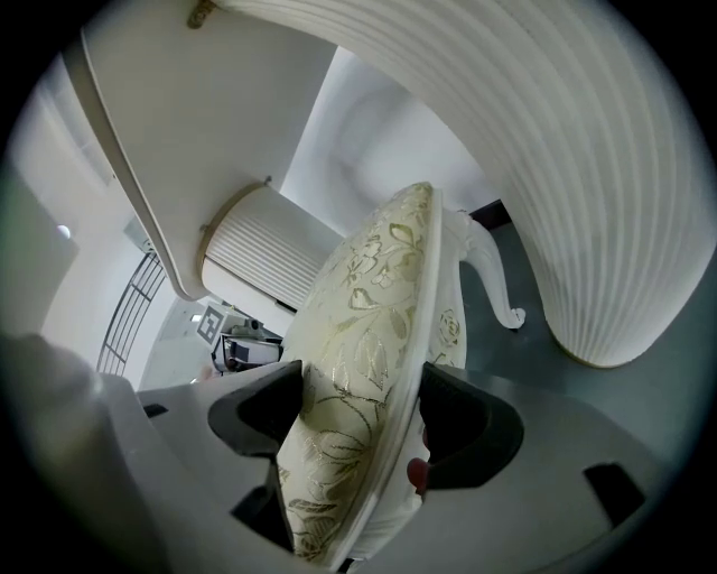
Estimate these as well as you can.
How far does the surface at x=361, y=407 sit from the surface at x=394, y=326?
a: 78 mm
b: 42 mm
b
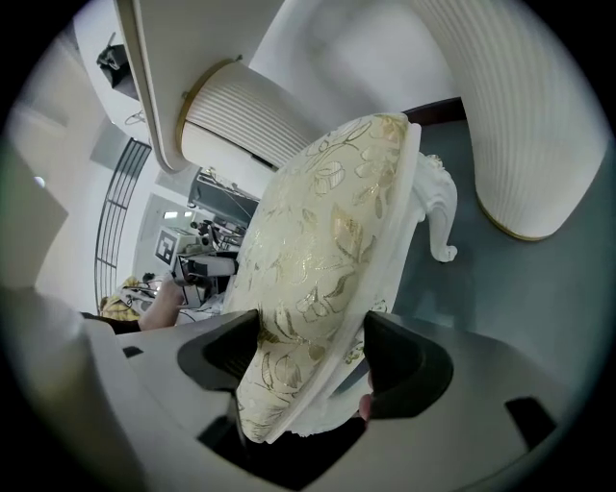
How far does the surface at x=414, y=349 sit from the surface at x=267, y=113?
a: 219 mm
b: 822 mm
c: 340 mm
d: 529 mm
d
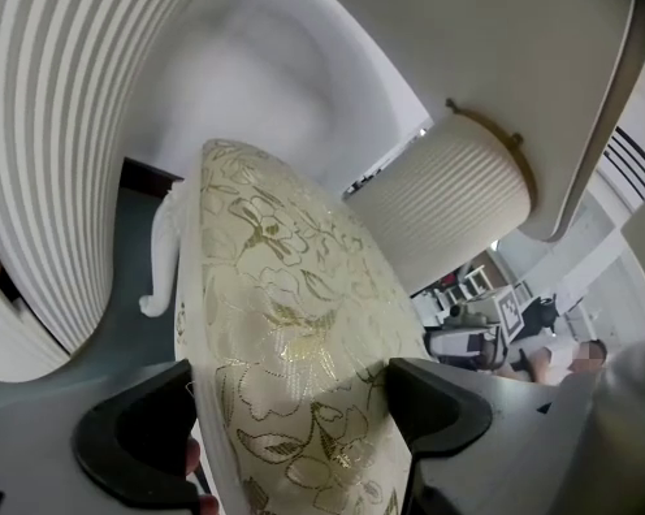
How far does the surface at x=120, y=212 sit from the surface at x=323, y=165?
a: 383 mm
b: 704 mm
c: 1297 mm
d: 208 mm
b
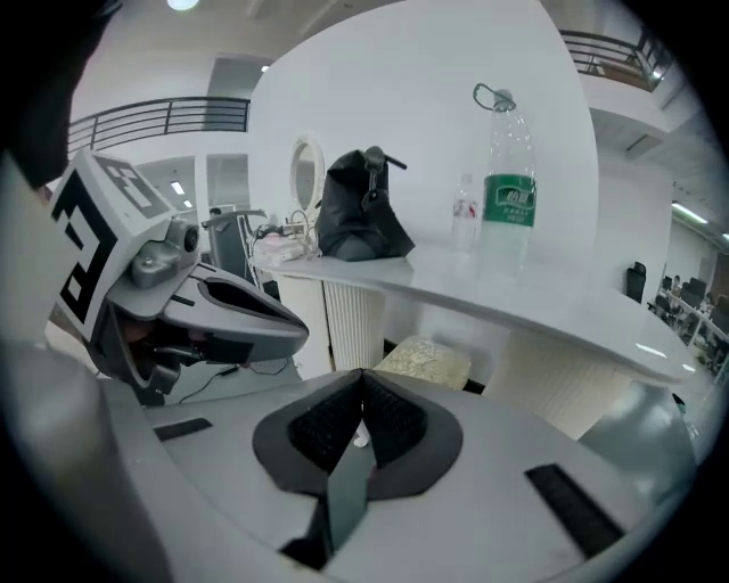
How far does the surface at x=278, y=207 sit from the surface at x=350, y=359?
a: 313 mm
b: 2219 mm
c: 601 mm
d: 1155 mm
b
